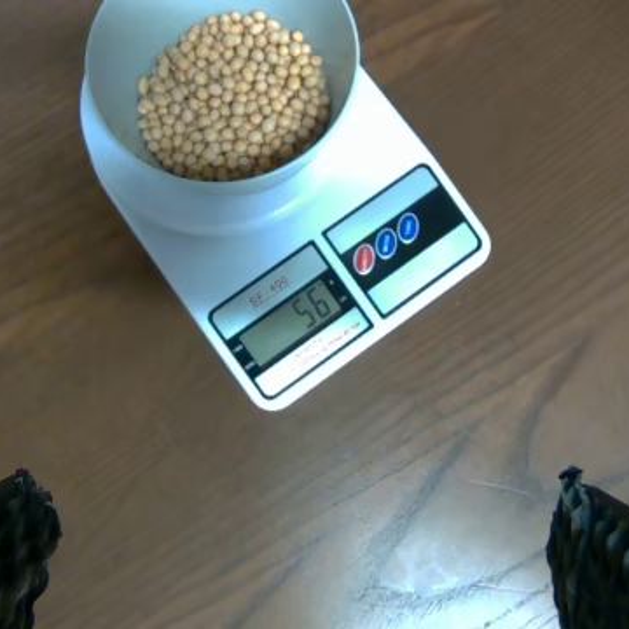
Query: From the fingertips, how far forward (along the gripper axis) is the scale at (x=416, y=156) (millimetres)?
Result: That'd be 238 mm.
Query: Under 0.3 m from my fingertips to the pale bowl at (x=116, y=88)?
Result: yes
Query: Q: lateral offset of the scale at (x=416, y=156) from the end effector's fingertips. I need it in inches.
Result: About 2.3 in right.
